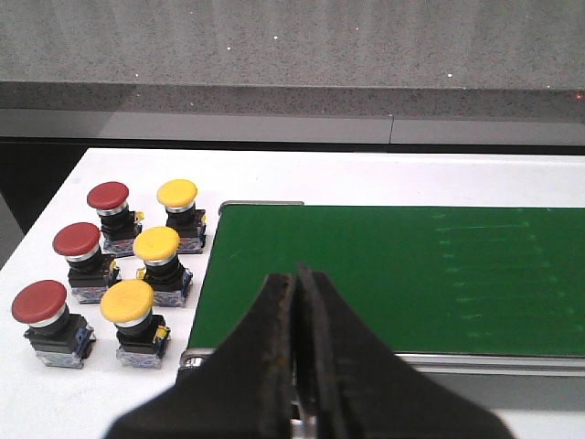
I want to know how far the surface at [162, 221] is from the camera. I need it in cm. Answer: 50.9
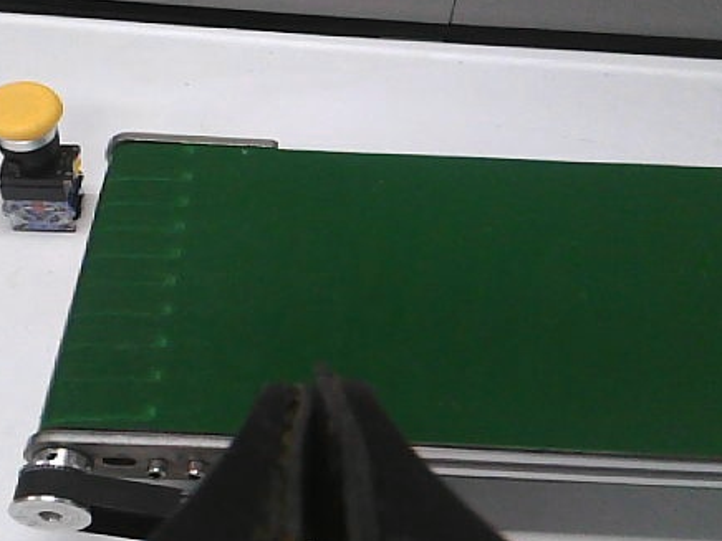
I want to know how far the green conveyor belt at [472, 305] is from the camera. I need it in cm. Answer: 33.5
